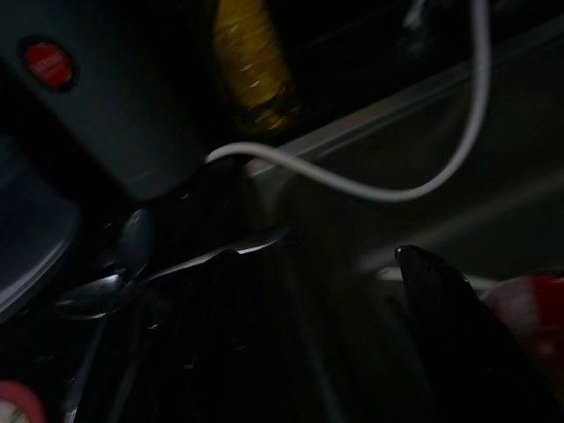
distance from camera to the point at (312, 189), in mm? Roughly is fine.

379

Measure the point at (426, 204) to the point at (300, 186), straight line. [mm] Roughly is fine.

165

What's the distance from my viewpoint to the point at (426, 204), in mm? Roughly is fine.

432

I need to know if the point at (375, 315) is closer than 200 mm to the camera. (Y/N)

N.

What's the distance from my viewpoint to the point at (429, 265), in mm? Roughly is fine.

88

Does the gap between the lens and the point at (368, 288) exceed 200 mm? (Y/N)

Y.

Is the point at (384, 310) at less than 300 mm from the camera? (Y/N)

N.

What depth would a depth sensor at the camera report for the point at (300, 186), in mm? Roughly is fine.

376

